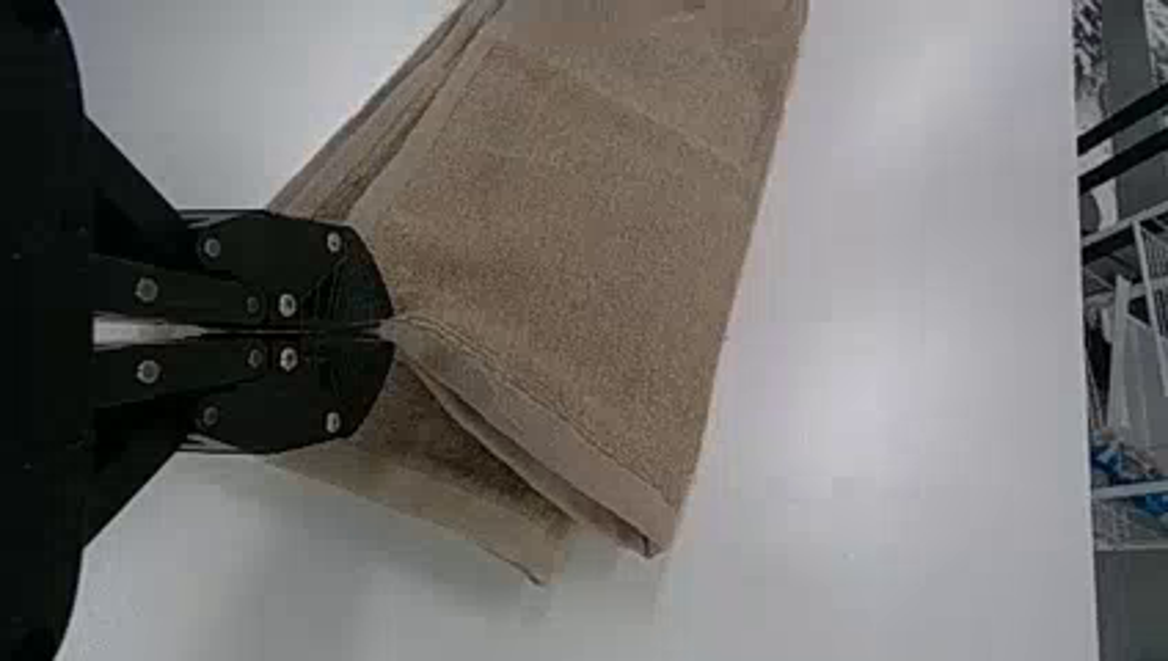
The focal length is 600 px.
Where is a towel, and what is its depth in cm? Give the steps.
Position in the image: (541, 174)
Edge pixels: (279, 194), (731, 305)
Apparent size = √((731 − 279)² + (305 − 194)²) = 465 px
Real size ≈ 19.9 cm
Distance from the camera = focal length × real size / apparent size = 600 × 19.9 / 465 = 25.7 cm
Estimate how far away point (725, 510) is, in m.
0.259
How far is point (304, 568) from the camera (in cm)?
19.5
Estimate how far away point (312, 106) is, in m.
0.261
